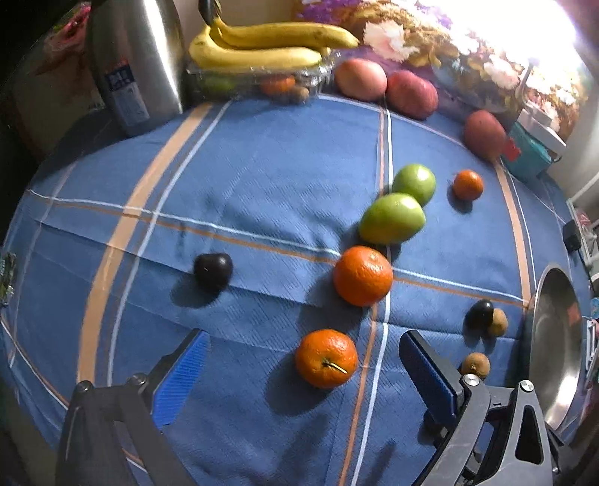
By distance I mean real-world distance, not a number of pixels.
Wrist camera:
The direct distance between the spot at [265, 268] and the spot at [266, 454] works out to 5 in.
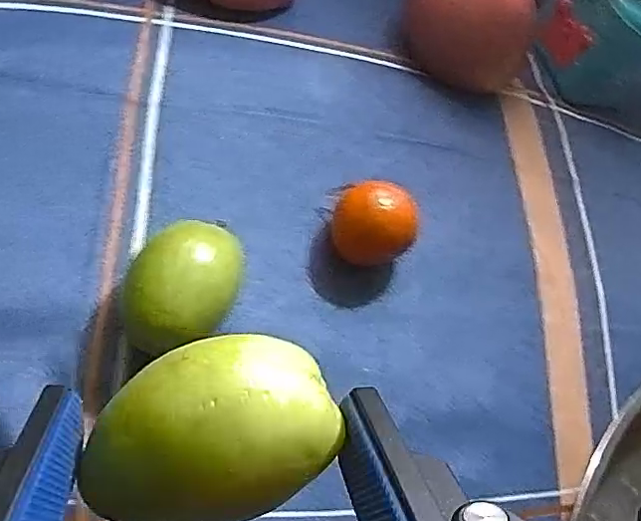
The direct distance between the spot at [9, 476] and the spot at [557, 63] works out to 15 in.
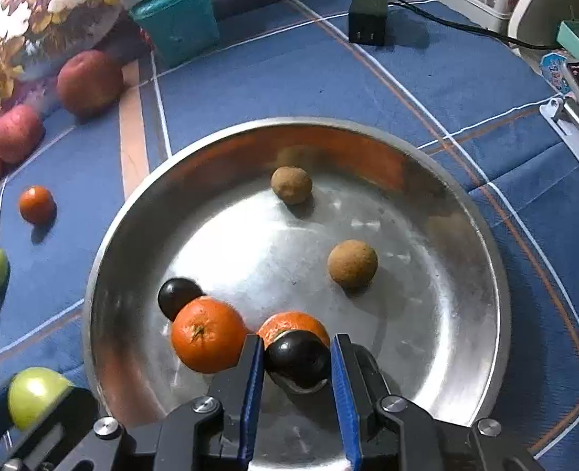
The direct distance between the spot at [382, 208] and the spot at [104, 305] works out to 7 in.
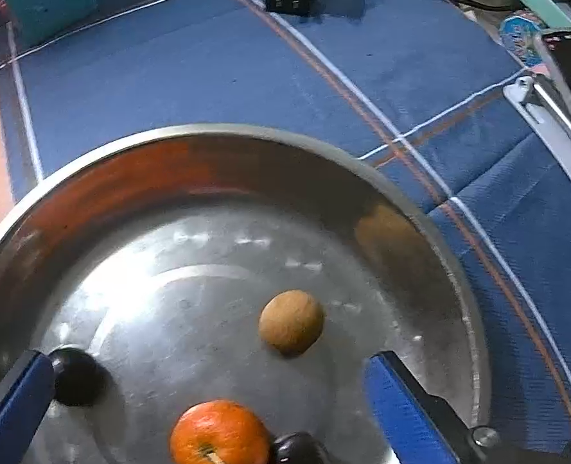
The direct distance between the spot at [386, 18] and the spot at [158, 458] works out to 13 in.
